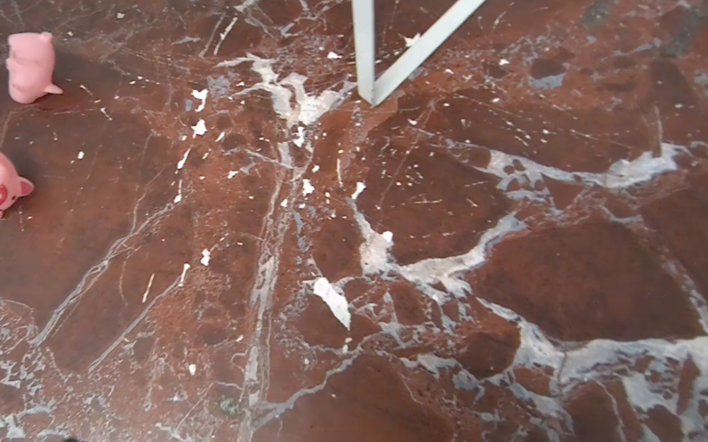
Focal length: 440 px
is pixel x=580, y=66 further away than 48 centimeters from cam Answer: No.
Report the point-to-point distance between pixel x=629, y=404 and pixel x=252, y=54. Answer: Around 26.2 centimeters.
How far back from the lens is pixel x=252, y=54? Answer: Maybe 28.7 centimeters.
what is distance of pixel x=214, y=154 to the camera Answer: About 26.1 centimeters.
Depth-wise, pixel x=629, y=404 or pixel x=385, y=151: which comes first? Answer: pixel x=629, y=404
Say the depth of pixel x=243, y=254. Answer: Its depth is about 23.8 centimeters.
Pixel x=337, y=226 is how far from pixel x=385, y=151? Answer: Roughly 5.0 centimeters.
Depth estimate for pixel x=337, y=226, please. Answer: 24.1 centimeters.
